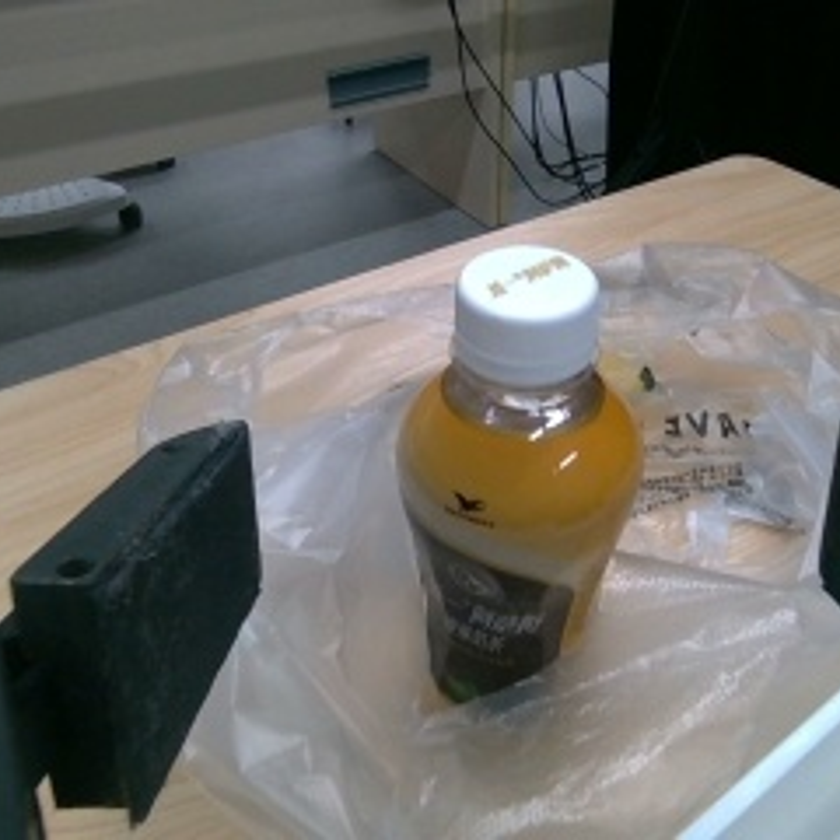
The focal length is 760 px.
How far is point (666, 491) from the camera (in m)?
0.316
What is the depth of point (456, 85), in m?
1.495
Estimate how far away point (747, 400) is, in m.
0.331
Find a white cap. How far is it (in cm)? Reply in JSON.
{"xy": [526, 288], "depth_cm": 15.3}
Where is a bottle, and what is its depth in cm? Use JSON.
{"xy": [519, 439], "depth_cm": 16.1}
